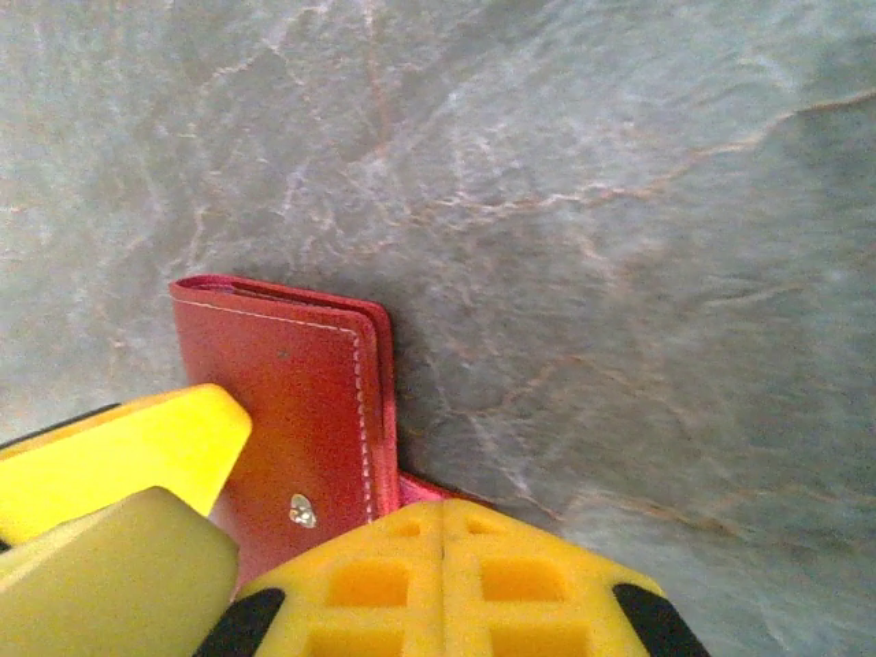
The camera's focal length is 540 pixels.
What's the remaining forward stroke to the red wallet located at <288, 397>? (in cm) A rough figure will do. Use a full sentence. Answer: The fingertips would come level with the red wallet located at <288, 397> after a forward move of 3 cm.
